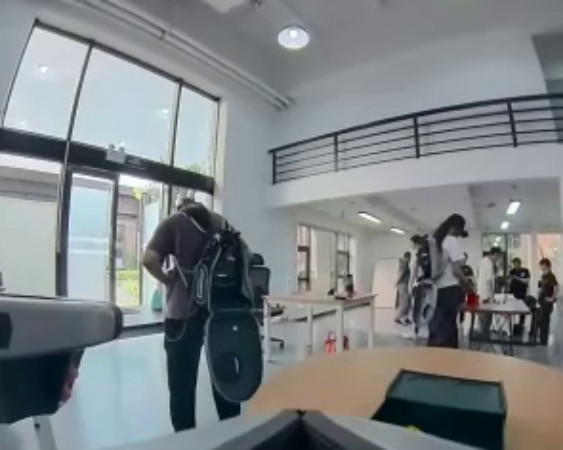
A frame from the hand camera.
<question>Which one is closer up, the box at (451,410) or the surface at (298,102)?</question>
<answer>The box at (451,410).</answer>
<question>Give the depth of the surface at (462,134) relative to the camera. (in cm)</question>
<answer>386.2 centimetres.</answer>
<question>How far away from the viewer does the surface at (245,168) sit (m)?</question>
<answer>5.425 metres.</answer>
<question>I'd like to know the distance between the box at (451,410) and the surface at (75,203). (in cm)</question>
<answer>435.1 centimetres.</answer>
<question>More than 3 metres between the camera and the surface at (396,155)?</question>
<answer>Yes.</answer>
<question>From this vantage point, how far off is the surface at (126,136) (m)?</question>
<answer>3.988 metres.</answer>
